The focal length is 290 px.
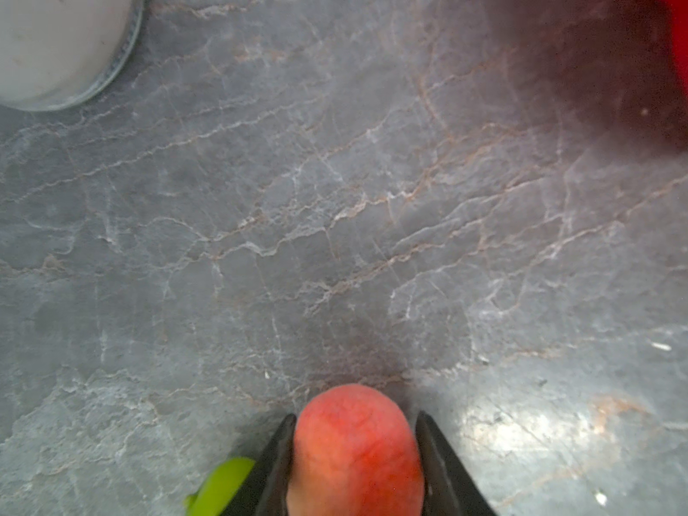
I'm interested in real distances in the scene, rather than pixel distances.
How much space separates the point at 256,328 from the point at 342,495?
2.33 inches

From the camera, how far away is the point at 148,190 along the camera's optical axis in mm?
116

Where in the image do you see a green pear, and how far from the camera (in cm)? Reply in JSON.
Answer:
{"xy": [221, 487], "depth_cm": 9.4}

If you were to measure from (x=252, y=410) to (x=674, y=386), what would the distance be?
0.483 ft

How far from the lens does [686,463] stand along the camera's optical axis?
0.089 metres

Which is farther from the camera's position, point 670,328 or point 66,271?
point 66,271

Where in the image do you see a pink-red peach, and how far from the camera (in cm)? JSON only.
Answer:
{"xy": [356, 446], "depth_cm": 7.7}

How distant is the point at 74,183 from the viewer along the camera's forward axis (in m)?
0.121

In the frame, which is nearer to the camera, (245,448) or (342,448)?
(342,448)

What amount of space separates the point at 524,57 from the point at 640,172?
0.051 meters

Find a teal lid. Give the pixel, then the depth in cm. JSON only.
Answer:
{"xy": [30, 44], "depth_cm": 9.2}

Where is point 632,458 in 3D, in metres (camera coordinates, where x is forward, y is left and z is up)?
(0.092, -0.098, -0.064)

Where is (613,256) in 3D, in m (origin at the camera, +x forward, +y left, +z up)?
(0.091, -0.090, 0.000)

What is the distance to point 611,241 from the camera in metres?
0.091

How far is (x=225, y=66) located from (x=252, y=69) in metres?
0.010

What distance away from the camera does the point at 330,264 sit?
10.6 cm

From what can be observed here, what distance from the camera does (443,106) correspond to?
0.321ft

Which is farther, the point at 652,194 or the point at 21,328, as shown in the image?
the point at 21,328

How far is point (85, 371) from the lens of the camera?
0.402ft

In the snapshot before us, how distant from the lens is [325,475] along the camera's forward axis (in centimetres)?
7.5
